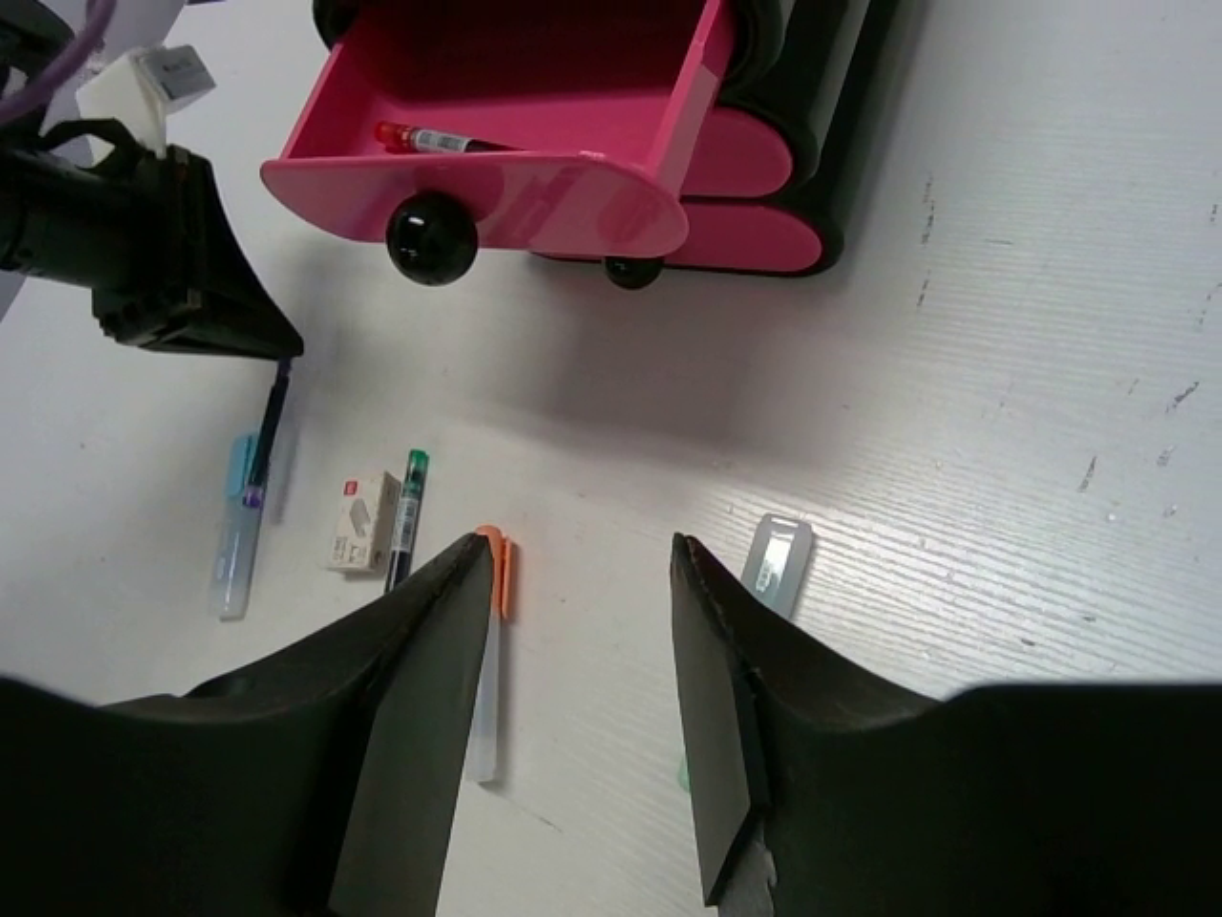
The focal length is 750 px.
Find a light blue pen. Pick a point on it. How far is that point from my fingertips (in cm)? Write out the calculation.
Where the fingertips would meet: pixel (579, 553), depth: about 14.9 cm
Light blue pen: pixel (239, 533), depth: about 45.7 cm
Ahead = object depth - fingertip depth = 45.7 - 14.9 = 30.8 cm
Right of the fingertips: about -22.2 cm
Down from the fingertips: about 2.3 cm
Distance = sqrt(ahead^2 + right^2 + down^2) = sqrt(30.8^2 + (-22.2)^2 + 2.3^2) = 38.0 cm
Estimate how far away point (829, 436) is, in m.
0.330
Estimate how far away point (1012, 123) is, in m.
0.343
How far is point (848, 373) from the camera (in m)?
0.336
